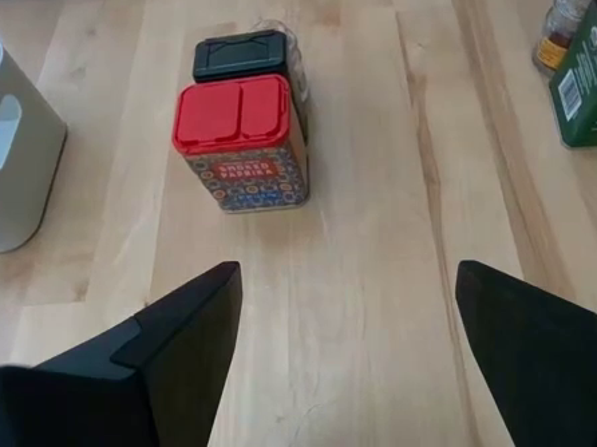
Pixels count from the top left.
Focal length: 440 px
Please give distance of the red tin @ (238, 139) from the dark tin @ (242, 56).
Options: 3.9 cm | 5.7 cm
5.7 cm
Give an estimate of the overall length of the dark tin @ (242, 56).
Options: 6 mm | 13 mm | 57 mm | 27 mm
57 mm
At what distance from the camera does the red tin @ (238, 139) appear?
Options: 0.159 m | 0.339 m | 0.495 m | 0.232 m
0.232 m
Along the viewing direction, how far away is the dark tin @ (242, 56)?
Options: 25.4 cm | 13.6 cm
25.4 cm
